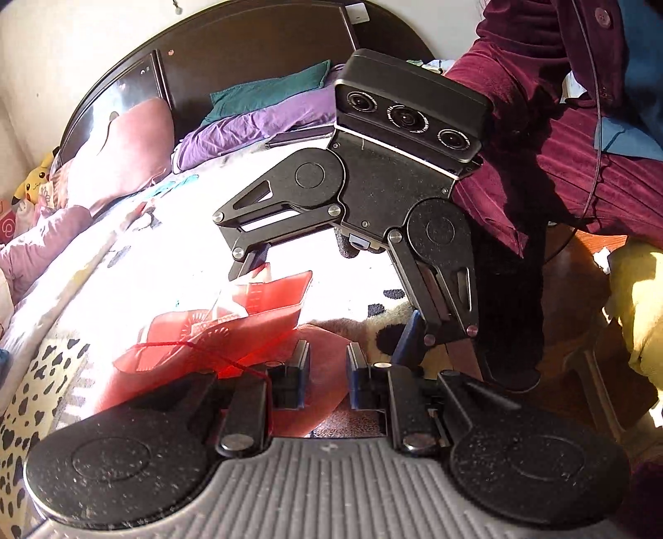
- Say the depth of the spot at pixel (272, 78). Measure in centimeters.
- approx. 92.6 centimeters
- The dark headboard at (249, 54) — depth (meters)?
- approx. 0.887 meters
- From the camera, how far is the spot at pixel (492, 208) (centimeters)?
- approx. 42.4 centimeters
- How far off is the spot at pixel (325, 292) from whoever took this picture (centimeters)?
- approx. 25.1 centimeters
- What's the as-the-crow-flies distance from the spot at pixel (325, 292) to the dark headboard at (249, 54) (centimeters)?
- approx. 107.0 centimeters
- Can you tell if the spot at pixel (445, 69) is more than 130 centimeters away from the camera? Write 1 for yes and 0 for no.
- 0
